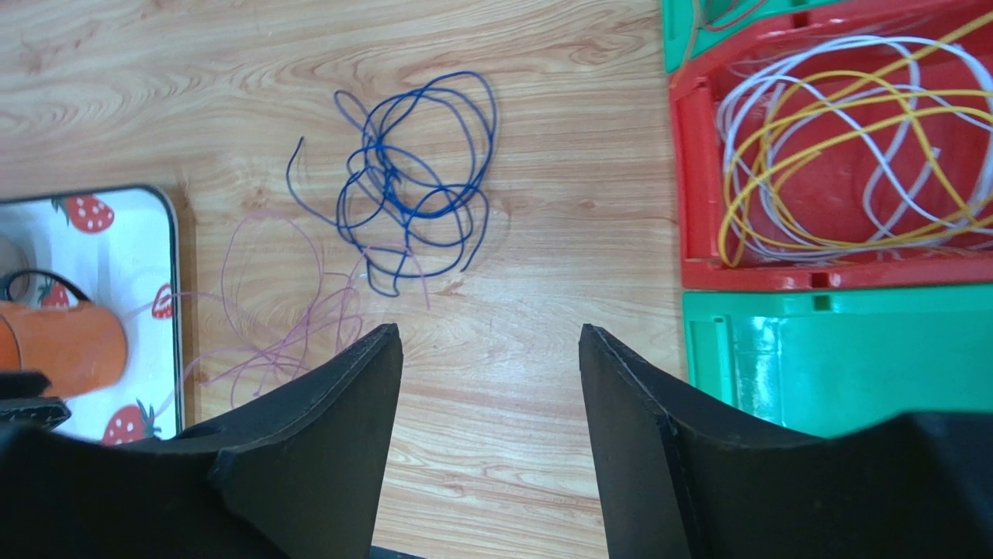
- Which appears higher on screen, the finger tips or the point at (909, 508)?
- the finger tips
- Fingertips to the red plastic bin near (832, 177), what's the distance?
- 9.4 inches
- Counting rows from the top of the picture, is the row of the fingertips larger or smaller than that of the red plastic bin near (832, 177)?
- larger
